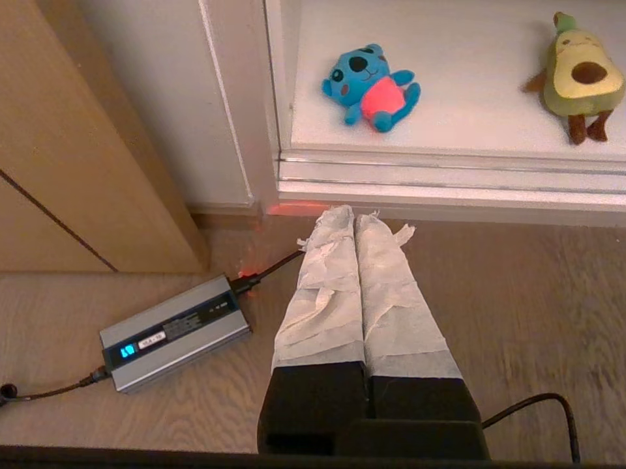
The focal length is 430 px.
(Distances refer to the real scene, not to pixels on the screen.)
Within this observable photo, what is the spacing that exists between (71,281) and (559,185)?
0.908 meters

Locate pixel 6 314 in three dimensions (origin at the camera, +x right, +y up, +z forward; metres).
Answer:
(-0.544, -0.142, 0.737)

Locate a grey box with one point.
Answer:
(175, 333)

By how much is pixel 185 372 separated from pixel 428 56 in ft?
2.562

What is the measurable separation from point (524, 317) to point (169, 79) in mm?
681

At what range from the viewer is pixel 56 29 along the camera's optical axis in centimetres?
31.0

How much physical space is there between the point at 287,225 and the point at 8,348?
1.738 feet

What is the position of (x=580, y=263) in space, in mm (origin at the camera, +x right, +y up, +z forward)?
(497, -54, 792)

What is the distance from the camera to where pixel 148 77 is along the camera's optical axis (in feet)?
1.636

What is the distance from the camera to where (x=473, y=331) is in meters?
0.734

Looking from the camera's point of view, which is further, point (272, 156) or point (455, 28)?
point (455, 28)

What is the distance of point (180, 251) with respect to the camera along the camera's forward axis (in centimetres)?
66.3

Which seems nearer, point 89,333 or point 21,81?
point 21,81

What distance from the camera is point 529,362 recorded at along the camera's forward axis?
71.3 cm

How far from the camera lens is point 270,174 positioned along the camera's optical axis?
706 mm

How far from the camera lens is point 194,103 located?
0.541 m

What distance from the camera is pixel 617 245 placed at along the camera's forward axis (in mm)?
809
